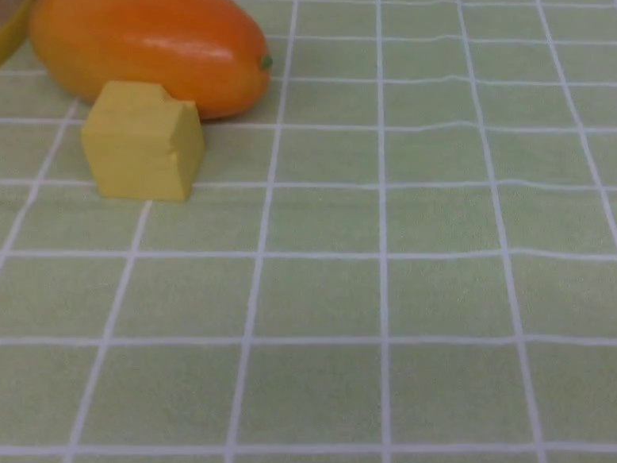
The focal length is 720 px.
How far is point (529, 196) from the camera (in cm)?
31.5
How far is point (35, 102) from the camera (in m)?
0.349
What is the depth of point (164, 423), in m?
0.235
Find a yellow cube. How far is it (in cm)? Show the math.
Pixel: (143, 140)
Opposite edges: (80, 138), (205, 143)
Size in pixels = √((205 - 80)² + (143 - 138)²) = 125 px
Real size ≈ 5.1 cm
Distance from the camera = focal length · real size / size in pixels = 720 · 5.1 / 125 = 29.4 cm
